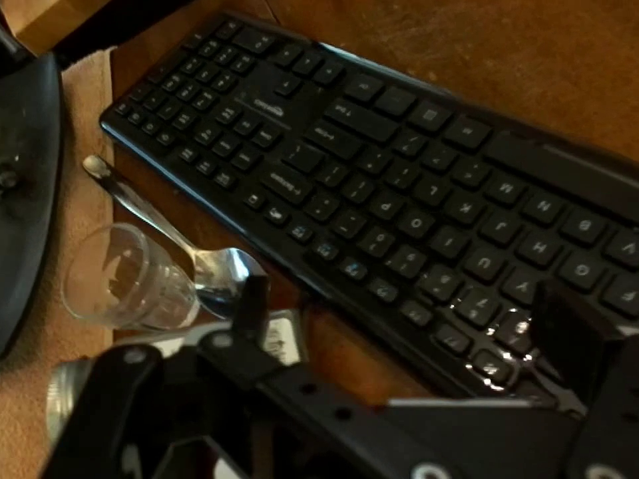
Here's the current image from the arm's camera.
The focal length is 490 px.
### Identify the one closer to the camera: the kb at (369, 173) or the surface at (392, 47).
The kb at (369, 173).

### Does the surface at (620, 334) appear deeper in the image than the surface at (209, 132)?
No.

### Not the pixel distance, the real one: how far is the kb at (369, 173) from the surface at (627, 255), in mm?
123mm.

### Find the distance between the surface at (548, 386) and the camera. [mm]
191mm.

